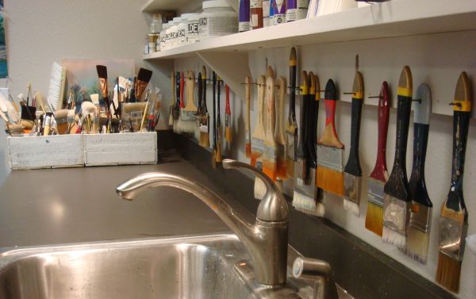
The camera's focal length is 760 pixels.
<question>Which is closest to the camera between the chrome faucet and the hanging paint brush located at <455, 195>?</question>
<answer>hanging paint brush</answer>
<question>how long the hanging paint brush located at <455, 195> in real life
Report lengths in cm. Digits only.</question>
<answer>27.6</answer>
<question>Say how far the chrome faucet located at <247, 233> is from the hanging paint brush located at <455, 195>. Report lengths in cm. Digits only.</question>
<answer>30.7</answer>
